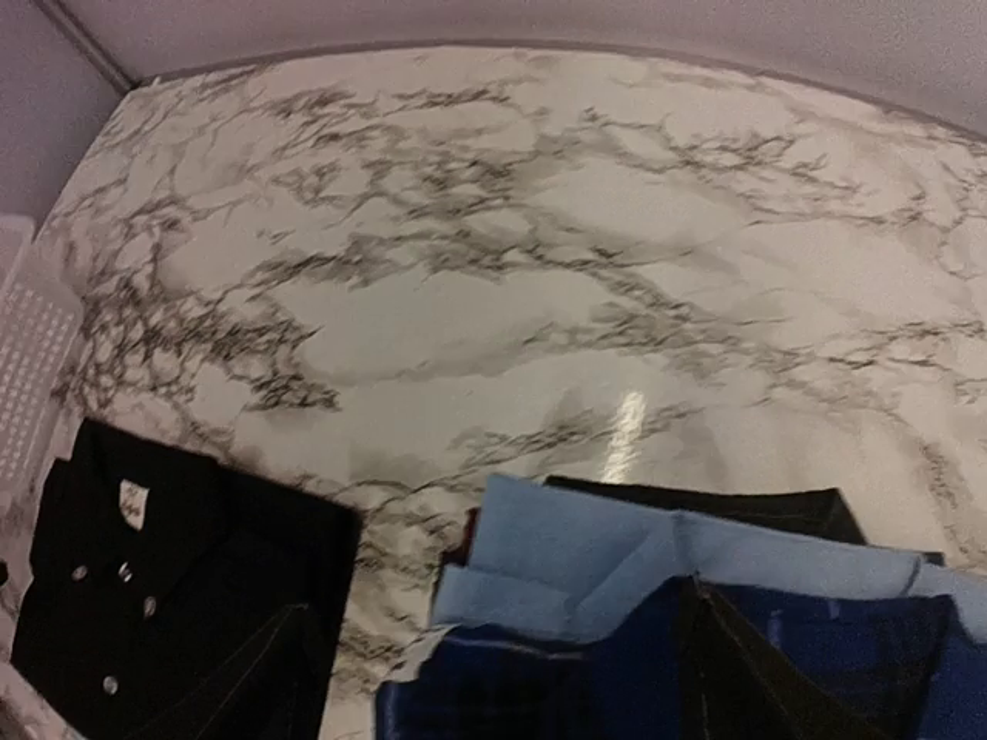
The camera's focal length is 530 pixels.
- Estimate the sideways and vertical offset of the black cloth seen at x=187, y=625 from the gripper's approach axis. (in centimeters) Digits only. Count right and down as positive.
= [-16.7, 15.1]
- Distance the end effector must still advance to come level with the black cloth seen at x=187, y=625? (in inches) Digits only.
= 3.8
